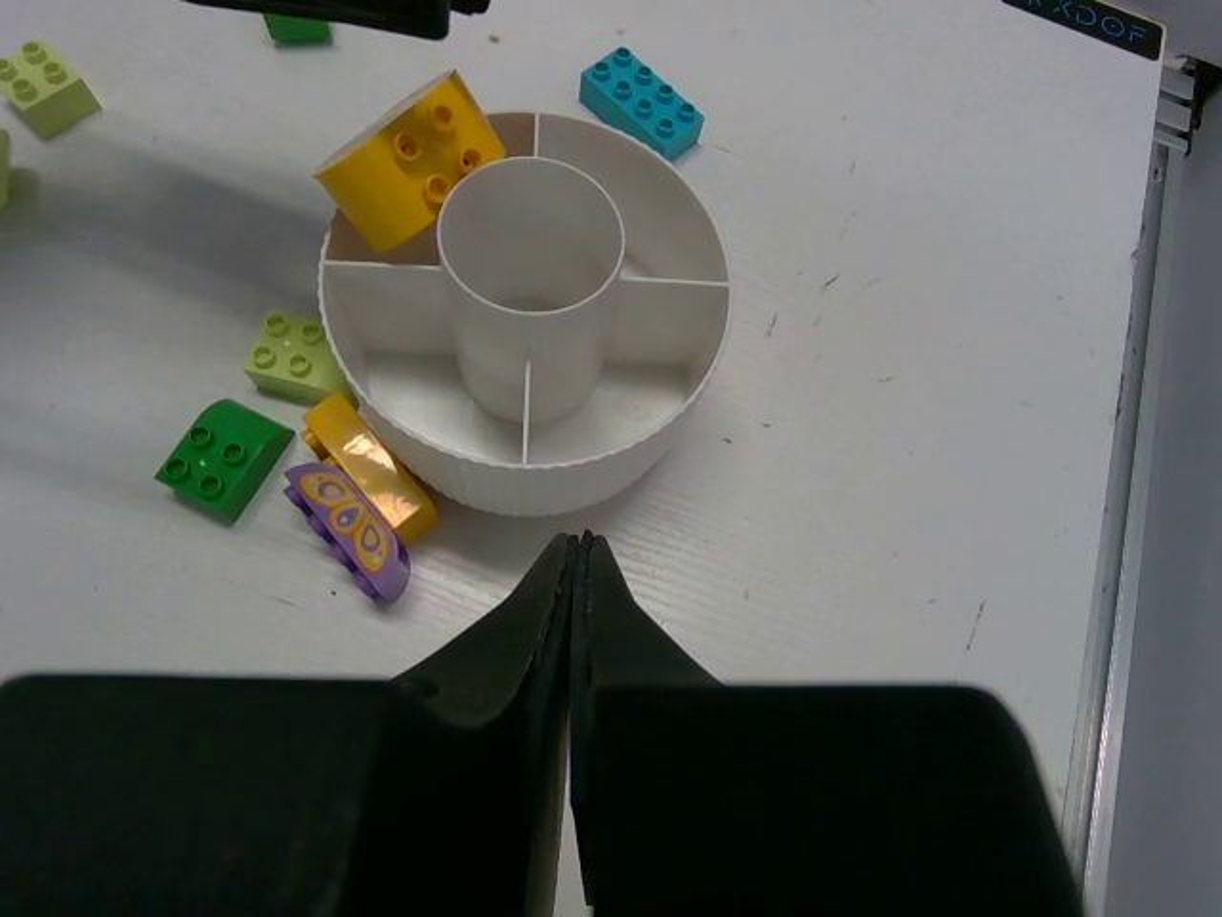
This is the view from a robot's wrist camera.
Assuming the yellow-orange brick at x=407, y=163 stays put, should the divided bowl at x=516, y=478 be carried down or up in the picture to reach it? up
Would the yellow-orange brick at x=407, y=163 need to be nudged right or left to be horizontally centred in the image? right
